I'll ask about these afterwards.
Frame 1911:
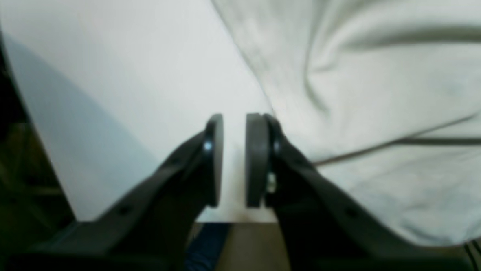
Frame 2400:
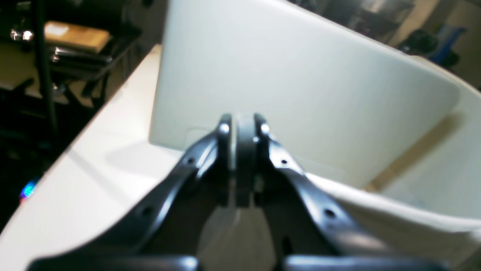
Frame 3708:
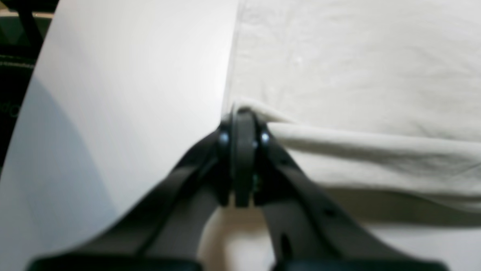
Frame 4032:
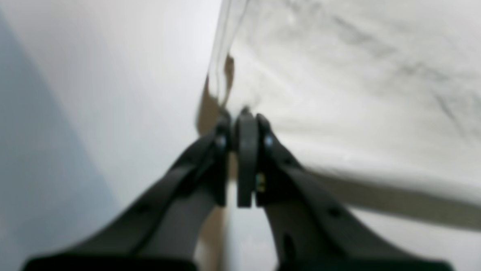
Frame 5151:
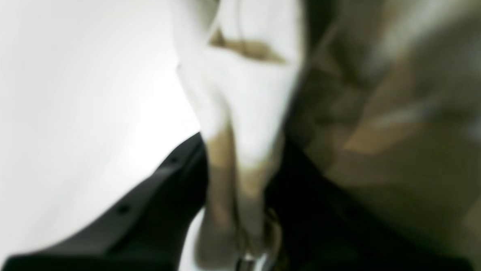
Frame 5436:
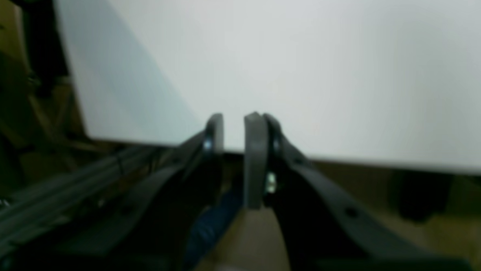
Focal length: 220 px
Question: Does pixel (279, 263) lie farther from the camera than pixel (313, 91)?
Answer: yes

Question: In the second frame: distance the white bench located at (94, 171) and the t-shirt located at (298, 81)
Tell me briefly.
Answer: About 20.8 inches.

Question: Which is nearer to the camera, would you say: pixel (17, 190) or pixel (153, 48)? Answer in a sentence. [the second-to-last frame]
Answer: I'd say pixel (153, 48).

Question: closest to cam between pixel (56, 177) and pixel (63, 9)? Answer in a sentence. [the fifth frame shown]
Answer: It's pixel (63, 9).

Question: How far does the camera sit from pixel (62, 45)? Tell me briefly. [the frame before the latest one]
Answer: Around 5.2 inches.

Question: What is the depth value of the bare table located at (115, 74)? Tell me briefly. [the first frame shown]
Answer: Maybe 7.3 inches.

